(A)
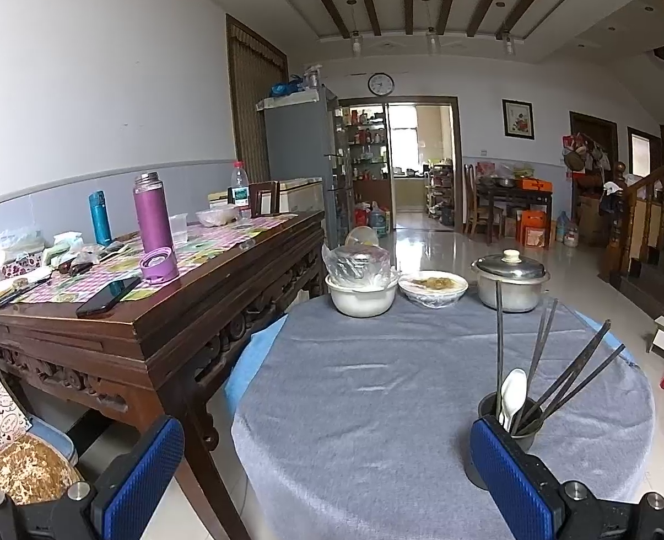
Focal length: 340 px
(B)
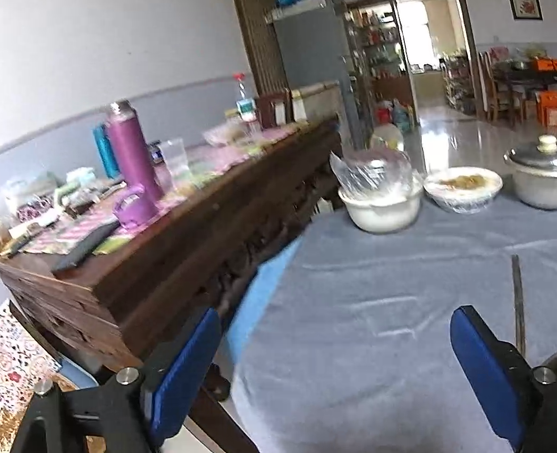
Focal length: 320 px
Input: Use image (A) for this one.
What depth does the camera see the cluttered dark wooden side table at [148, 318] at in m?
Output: 0.42 metres
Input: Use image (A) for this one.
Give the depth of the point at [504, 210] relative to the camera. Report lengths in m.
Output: 4.24 metres
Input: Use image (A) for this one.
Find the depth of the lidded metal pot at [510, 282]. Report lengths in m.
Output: 0.74 metres
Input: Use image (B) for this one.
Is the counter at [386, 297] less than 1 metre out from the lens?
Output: Yes
